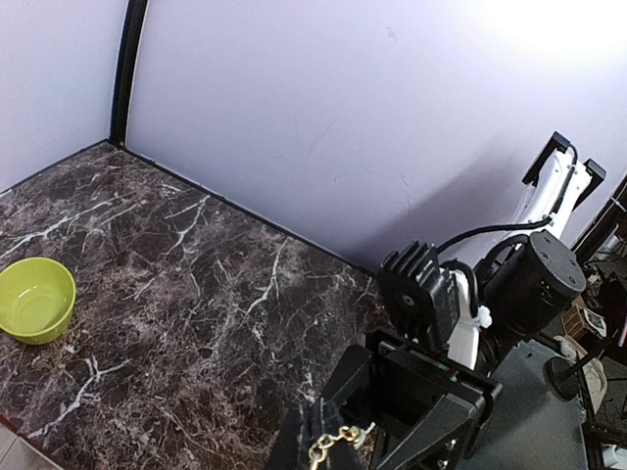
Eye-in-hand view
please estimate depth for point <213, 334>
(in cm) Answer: Point <213, 334> sits about 41.0 cm away.
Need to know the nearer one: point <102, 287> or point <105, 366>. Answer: It's point <105, 366>.
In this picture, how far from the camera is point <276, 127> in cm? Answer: It's about 60.1 cm away.
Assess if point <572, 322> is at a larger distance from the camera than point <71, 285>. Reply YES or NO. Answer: YES
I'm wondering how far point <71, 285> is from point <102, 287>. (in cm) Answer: Best guess: 6.9 cm.
